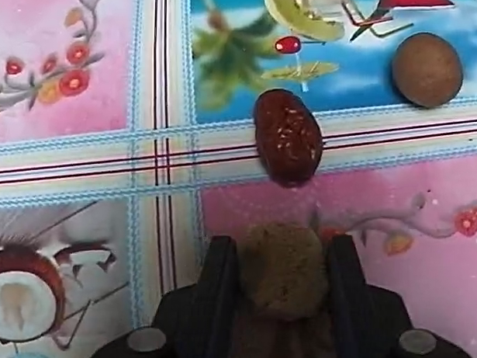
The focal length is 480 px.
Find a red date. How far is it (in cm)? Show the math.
Position in the image: (289, 137)
Edges: (280, 89), (296, 186)
Span in pixels = √((296 − 280)² + (186 − 89)²) = 98 px
True span ≈ 2.9 cm
Depth = focal length × true span / span in pixels = 480 × 2.9 / 98 = 14.2 cm
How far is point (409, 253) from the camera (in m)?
0.13
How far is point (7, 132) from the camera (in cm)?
14.6
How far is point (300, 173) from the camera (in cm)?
13.5
